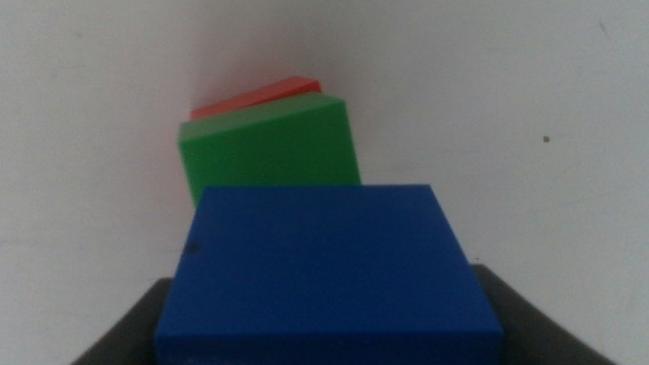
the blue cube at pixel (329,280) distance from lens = 11 cm
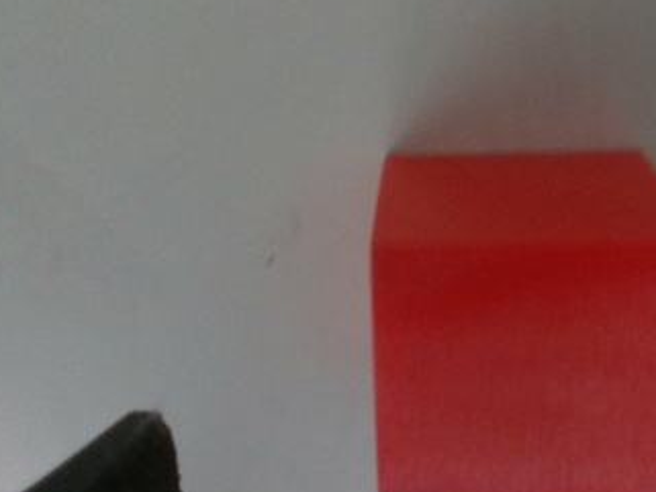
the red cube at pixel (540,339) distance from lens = 13 cm
